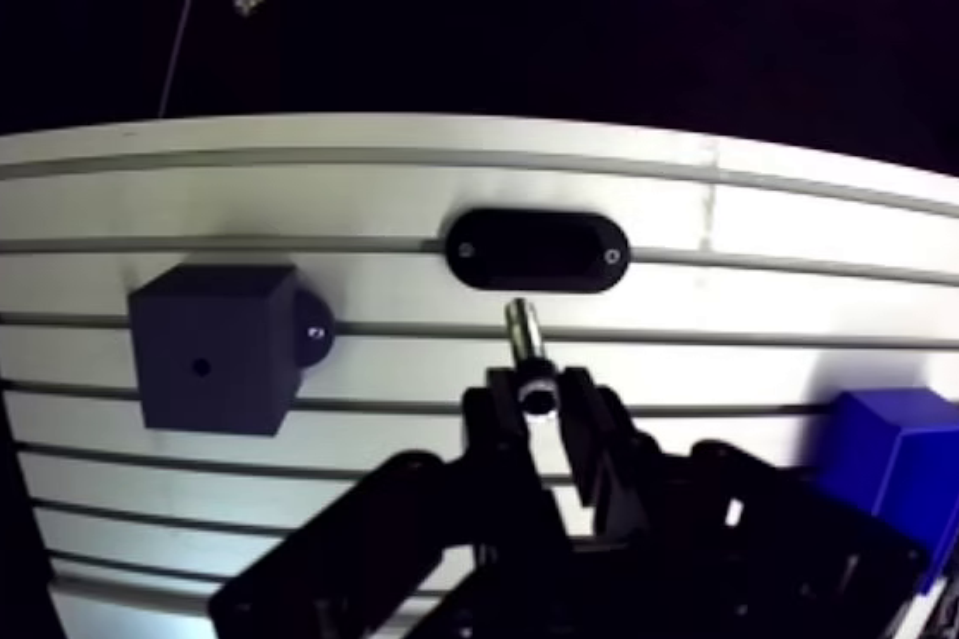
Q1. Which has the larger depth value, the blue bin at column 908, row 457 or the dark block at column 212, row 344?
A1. The blue bin.

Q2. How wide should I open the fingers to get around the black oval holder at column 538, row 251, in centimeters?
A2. 4.4 cm.

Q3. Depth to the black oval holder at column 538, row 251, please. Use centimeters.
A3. 35.2 cm.

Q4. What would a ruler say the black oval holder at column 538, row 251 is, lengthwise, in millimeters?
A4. 104 mm.

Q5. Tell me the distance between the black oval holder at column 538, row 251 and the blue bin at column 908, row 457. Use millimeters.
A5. 345 mm.

